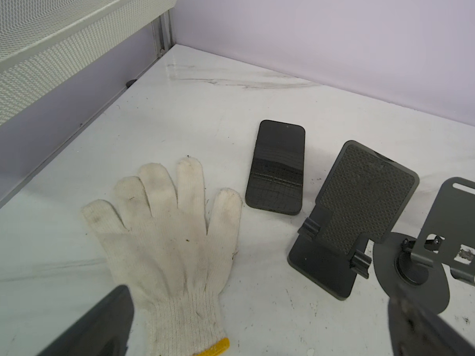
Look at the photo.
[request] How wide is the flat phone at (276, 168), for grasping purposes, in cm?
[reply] Approx. 7.3 centimeters.
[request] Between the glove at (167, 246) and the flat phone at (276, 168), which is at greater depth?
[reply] The flat phone.
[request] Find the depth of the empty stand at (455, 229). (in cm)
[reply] Approx. 24.1 centimeters.
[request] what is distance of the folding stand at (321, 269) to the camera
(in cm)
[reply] Approx. 27.8 centimeters.
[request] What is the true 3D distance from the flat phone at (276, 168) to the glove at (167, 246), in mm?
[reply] Approx. 165 millimeters.
